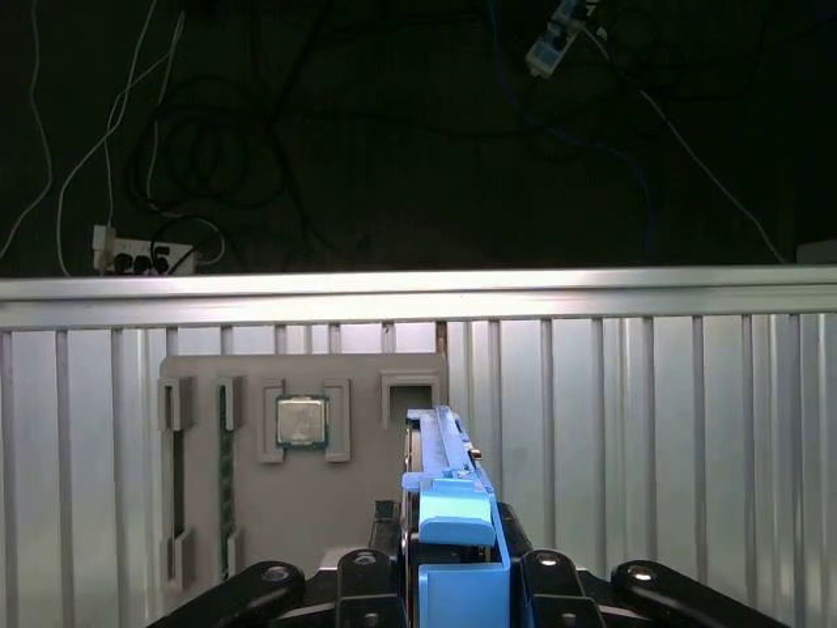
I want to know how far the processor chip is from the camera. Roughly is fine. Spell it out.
thirty-six centimetres
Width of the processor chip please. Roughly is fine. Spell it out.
three centimetres
